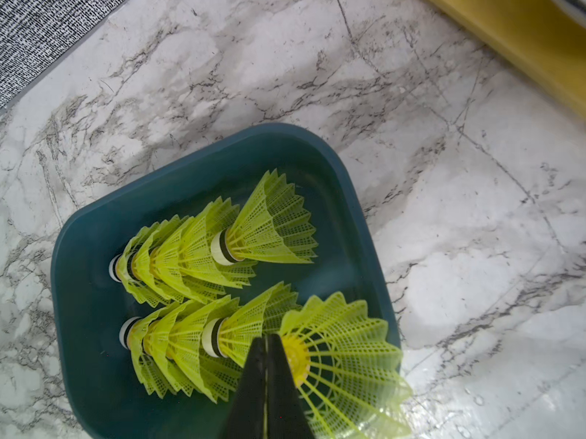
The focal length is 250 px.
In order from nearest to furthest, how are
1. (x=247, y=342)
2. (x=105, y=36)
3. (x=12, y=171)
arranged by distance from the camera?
(x=247, y=342) → (x=105, y=36) → (x=12, y=171)

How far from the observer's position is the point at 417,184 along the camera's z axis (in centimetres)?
18.6

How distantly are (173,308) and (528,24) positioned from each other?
11.84 inches

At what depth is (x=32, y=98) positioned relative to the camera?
29.4 centimetres

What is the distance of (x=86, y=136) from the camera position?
267 millimetres

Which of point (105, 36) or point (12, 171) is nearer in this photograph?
point (105, 36)

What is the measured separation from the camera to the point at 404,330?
0.19 metres

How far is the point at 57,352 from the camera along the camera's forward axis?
0.876 ft

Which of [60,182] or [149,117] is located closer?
[149,117]

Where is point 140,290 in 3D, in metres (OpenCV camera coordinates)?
(-0.129, 0.056, 0.196)

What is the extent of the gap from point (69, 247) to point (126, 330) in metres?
0.08

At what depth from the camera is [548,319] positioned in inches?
6.66

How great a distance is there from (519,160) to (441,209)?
51 mm

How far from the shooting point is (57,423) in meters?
0.26

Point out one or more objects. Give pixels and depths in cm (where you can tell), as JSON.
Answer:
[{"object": "end shuttle", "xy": [344, 353]}, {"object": "storage box", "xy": [85, 243], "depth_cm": 19.2}]

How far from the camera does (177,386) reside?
0.577ft

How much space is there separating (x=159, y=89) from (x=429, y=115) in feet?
0.82

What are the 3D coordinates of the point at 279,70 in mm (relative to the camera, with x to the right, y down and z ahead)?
(-12, -122, 213)
